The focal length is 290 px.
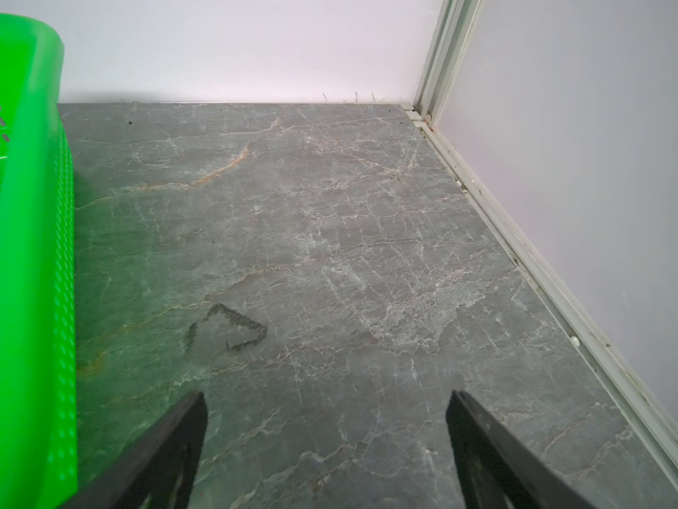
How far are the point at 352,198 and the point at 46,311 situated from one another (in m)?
0.22

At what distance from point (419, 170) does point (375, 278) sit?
15.3 cm

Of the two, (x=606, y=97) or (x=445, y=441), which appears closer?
(x=445, y=441)

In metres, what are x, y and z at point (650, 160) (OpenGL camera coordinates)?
(0.232, 0.066, -0.222)

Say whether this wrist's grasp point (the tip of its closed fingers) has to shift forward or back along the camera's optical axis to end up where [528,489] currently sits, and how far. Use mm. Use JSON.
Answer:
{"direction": "back", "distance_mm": 35}

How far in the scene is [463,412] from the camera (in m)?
0.09

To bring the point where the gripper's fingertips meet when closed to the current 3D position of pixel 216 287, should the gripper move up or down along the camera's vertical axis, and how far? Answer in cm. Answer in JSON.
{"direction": "up", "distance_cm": 2.6}

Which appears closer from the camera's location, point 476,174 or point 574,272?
point 574,272

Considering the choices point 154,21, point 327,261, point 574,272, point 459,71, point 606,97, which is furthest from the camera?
point 459,71

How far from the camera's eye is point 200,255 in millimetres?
208

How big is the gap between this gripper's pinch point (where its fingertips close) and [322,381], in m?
0.08

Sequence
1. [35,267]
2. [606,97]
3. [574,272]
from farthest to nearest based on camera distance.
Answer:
[574,272] → [606,97] → [35,267]

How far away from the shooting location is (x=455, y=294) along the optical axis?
0.22 metres

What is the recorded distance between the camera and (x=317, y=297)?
202 mm

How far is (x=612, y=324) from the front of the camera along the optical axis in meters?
0.25

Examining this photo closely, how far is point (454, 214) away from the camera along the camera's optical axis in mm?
275

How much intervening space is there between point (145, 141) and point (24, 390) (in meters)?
0.28

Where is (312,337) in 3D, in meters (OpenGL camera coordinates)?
(-0.017, -0.049, -0.184)

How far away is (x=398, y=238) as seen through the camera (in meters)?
0.25

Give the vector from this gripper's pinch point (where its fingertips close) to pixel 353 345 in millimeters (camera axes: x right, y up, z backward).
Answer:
(14, -6, -88)

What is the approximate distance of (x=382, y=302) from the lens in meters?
0.21

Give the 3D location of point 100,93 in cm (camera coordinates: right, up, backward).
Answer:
(-29.4, 18.6, -33.3)

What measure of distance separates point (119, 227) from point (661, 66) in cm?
41.3

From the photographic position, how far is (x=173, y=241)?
0.21 metres

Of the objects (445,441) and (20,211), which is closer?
(20,211)

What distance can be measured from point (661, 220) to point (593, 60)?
0.14m

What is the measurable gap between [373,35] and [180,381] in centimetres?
42.5
